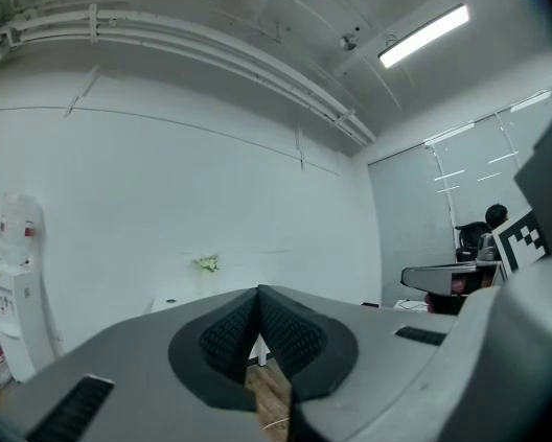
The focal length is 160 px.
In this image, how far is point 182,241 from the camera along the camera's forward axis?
42.32 inches

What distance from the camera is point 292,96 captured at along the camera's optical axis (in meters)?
1.564

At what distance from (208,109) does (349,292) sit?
3.044m

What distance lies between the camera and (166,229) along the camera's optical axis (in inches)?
40.05

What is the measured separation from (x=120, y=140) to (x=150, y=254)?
3.175ft

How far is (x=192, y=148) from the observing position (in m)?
1.198

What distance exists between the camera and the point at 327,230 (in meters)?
2.102

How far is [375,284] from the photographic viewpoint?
7.923 feet

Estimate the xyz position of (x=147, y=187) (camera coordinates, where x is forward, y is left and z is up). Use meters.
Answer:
(0.956, 0.968, 0.238)

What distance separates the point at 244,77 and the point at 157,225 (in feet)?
7.383

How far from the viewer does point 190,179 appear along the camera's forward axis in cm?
116.4

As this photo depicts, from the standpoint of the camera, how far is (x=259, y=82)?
4.347 feet

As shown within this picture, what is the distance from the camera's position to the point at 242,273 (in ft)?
4.343

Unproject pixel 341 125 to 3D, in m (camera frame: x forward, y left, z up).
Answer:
(2.103, -1.036, 1.435)

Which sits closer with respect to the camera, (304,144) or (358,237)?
(304,144)

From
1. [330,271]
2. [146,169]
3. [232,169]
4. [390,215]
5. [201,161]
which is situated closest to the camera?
[146,169]

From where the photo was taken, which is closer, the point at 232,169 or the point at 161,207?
the point at 161,207

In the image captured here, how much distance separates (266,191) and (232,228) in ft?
1.740

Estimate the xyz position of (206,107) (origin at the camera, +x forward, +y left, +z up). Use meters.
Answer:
(1.321, 0.722, 1.207)

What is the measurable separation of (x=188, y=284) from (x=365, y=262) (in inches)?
106.21

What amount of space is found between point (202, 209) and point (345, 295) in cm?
222.4

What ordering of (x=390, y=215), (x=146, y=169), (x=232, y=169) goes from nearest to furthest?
(x=146, y=169)
(x=232, y=169)
(x=390, y=215)
